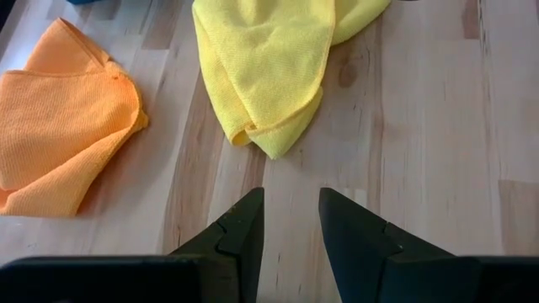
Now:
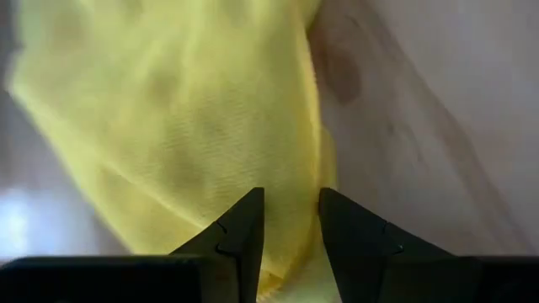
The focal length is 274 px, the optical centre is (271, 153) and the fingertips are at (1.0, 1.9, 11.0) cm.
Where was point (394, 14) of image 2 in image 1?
[388, 58]
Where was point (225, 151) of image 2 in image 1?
[268, 77]
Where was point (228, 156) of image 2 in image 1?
[268, 80]
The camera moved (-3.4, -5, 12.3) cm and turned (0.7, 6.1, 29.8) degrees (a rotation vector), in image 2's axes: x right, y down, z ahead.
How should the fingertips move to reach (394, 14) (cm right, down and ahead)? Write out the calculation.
In image 1: (388, 58)
Lens distortion: small
Corrected for the turn = (388, 58) rotated by (-0.7, -6.1, -29.8) degrees = (297, 27)
Parallax in x = 297 - 394 = -97 px
Pixels from centre = 297 - 271 = 26 px
Depth = (focal length · move right - pixels from centre · move ahead) / parallax = (274 · (-3.4) - 26 · 12.3) / (-97) = (-931.6 - 319.8) / (-97) = -1251.4 / (-97) = 12.9 cm
Right of the camera = (x - centre x) · depth / focal length = (394 - 271) · 12.9 / 274 = 5.8 cm
Down from the camera = (y - centre y) · depth / focal length = (14 - 153) · 12.9 / 274 = -6.5 cm
Offset = (right, down, depth) - fingertips = (5.8, -6.5, 12.9) - (1.0, 1.9, 11.0) = (4.8, -8.4, 1.9) cm
Between the fingers? no
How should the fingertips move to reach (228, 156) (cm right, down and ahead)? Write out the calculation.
In image 1: (268, 80)
Lens distortion: small
Corrected for the turn = (268, 80) rotated by (-0.7, -6.1, -29.8) degrees = (204, 101)
Parallax in y = 101 - 156 = -55 px
Pixels from centre = 101 - 153 = -52 px
Depth = (focal length · move down - pixels from centre · move ahead) / parallax = (274 · (-5) - (-52) · 12.3) / (-55) = (-1370 - (-639.6)) / (-55) = -730.4 / (-55) = 13.3 cm
Right of the camera = (x - centre x) · depth / focal length = (228 - 271) · 13.3 / 274 = -2.1 cm
Down from the camera = (y - centre y) · depth / focal length = (156 - 153) · 13.3 / 274 = 0.1 cm
Offset = (right, down, depth) - fingertips = (-2.1, 0.1, 13.3) - (1.0, 1.9, 11.0) = (-3.1, -1.8, 2.3) cm
Between the fingers? no
